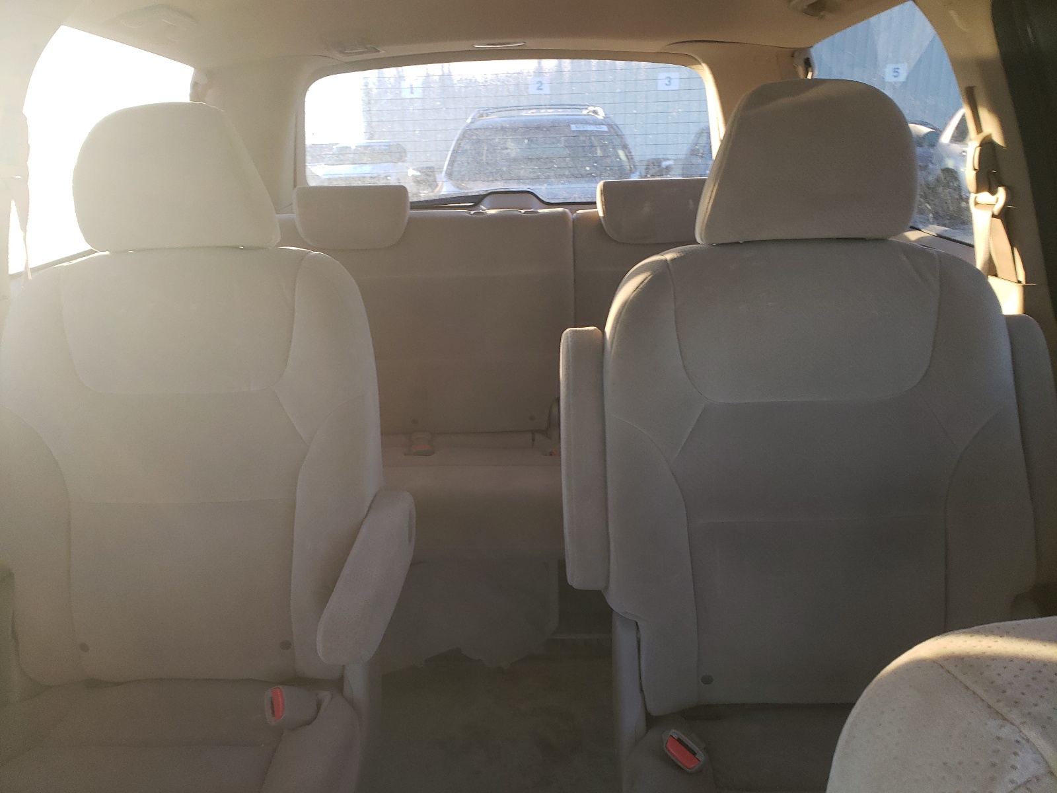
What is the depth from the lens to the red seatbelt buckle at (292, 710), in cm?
98.5
